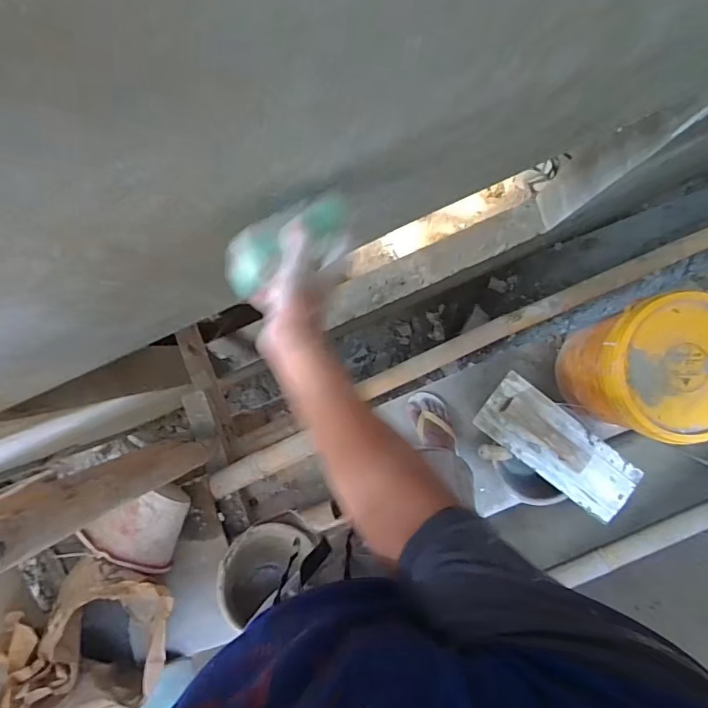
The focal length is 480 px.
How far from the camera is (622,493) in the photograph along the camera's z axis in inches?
42.42

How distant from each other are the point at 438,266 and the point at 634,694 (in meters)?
2.012

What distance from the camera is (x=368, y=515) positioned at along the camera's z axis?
419 millimetres

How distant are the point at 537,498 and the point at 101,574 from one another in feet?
3.236

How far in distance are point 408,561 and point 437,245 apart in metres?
1.910

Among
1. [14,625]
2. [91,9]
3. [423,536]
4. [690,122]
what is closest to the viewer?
[91,9]

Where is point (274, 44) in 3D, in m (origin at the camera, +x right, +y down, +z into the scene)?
(-0.046, -0.183, 0.309)

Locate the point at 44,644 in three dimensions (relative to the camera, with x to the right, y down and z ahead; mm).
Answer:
(-602, 573, 939)

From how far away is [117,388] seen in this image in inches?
59.66

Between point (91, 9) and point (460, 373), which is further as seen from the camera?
point (460, 373)

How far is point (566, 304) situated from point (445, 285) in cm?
160.5

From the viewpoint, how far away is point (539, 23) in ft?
1.349

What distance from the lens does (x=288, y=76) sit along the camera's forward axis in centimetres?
34.5

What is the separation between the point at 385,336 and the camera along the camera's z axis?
2954 millimetres

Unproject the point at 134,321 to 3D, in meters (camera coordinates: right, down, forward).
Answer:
(-0.319, -0.043, 0.736)

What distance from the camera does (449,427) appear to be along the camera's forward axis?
1.215 m

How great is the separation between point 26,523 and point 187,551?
57.7 cm

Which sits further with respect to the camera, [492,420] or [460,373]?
[460,373]

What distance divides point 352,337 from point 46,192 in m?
2.620

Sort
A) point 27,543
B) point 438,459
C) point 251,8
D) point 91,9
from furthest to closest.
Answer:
point 438,459, point 27,543, point 251,8, point 91,9

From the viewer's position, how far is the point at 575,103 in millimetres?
652

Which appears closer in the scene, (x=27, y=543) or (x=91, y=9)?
(x=91, y=9)

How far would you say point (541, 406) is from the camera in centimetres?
106.9
